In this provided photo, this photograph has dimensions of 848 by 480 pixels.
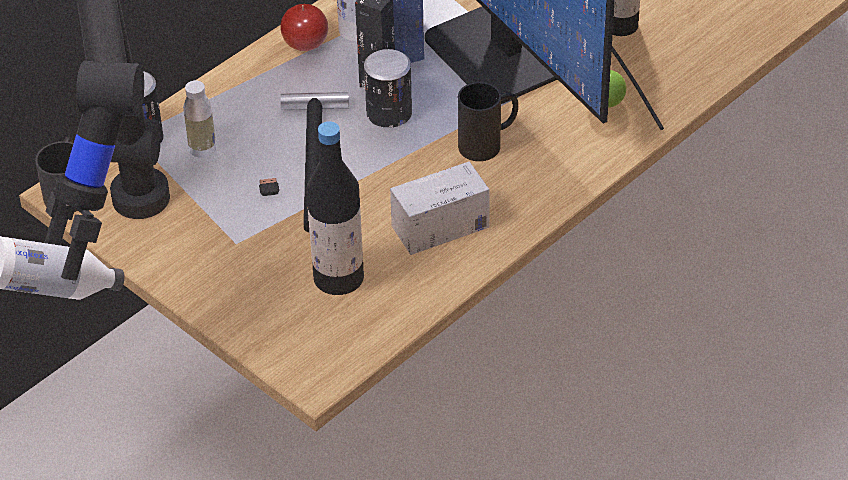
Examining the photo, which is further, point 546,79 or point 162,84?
point 162,84

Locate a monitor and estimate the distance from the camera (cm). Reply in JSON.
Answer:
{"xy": [532, 47], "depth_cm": 338.4}

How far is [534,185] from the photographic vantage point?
3.297 metres

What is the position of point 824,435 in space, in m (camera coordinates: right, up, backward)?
(0.745, -0.364, -3.931)

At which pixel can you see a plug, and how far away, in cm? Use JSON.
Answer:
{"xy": [269, 187], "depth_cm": 329.1}

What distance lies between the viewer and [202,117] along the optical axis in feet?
10.809

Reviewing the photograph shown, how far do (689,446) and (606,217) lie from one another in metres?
0.614

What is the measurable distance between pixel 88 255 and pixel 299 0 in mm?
1349

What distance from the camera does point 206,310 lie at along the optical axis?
3123mm

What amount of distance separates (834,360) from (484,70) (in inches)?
40.89

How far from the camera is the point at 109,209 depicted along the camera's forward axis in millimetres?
3275

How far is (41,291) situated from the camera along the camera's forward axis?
2.787 m

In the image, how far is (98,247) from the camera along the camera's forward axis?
10.558ft

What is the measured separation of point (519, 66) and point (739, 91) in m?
0.363

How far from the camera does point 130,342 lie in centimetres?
412.3

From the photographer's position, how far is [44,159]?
3265 mm

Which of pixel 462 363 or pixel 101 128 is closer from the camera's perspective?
pixel 101 128

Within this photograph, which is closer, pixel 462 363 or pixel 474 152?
pixel 474 152

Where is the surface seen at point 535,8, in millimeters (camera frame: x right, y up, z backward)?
(175, 364, -3321)
